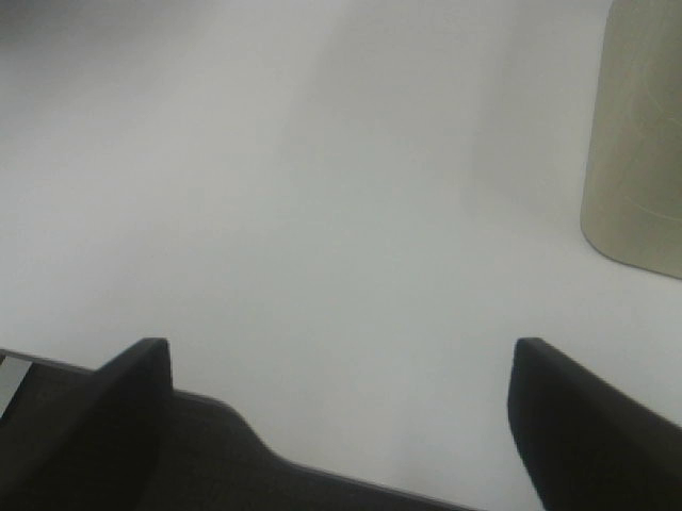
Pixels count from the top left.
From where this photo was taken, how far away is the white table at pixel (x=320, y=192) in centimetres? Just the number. 42.3
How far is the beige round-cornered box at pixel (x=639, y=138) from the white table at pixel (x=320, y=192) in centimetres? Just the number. 22.1
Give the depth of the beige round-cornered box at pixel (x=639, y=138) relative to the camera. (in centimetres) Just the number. 30.6
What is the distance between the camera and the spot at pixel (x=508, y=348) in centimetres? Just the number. 35.2
